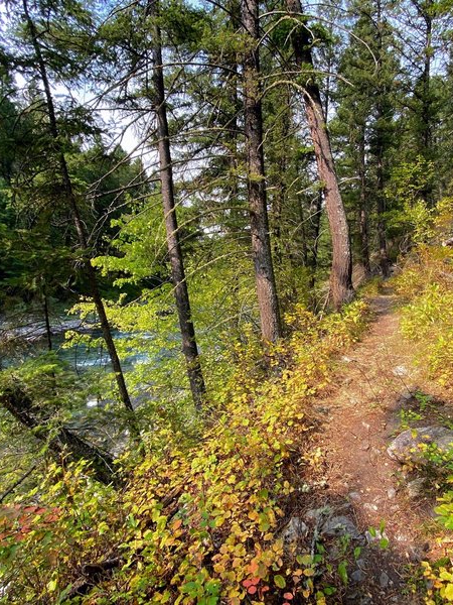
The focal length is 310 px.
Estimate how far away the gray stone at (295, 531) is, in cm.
302.0
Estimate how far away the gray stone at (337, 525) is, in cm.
298.4
